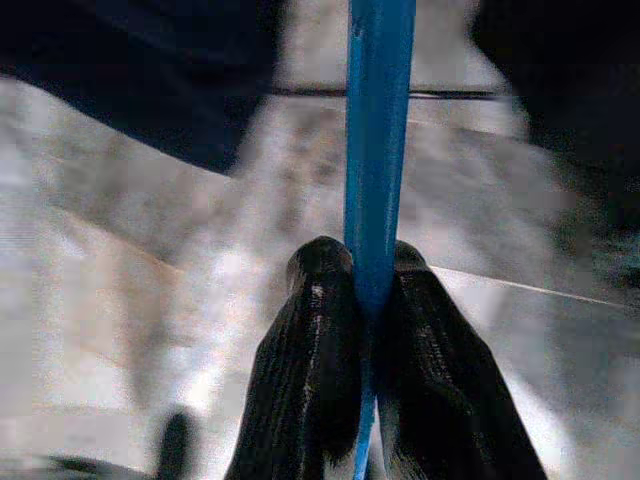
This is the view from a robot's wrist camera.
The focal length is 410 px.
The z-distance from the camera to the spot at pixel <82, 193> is 86.5 centimetres.
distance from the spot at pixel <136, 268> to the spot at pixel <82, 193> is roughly 21.5 centimetres
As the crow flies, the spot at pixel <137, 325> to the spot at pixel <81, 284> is 15.8 centimetres.
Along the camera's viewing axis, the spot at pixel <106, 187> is 86.5 centimetres out.
